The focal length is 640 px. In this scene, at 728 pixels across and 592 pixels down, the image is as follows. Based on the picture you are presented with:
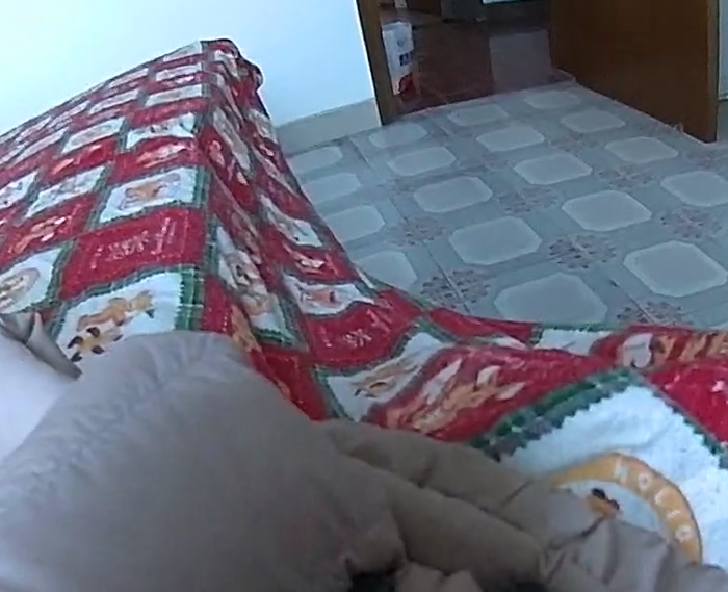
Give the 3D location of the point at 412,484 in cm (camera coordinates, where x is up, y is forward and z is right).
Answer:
(-3.5, 11.5, 0.9)

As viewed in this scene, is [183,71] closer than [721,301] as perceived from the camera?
Yes

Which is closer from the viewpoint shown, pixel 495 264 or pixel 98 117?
pixel 98 117

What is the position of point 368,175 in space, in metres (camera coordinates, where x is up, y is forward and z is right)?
(0.370, 1.907, 0.008)

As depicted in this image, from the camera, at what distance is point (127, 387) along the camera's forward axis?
115mm

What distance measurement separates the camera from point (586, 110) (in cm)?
207.5

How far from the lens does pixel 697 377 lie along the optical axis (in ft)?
0.51

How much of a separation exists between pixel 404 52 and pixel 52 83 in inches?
49.28

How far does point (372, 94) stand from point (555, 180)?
80.3cm

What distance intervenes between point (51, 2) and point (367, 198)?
1255mm

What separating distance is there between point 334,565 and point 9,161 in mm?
899

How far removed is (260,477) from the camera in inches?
4.16

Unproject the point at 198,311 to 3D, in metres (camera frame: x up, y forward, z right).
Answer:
(-0.006, 0.331, -0.089)

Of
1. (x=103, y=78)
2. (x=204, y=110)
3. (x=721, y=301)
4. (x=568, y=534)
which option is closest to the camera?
(x=568, y=534)

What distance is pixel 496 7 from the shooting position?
294.9 cm

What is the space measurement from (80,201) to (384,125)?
5.907 feet

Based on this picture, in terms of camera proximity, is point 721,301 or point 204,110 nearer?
point 204,110

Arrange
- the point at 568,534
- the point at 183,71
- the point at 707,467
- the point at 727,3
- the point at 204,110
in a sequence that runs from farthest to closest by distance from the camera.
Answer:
the point at 727,3
the point at 183,71
the point at 204,110
the point at 707,467
the point at 568,534

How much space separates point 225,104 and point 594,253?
2.996ft

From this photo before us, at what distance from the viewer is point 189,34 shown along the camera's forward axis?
75.10 inches

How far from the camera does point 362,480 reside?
0.11 meters

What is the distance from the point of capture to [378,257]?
1.51 metres

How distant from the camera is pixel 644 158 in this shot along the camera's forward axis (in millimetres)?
1705
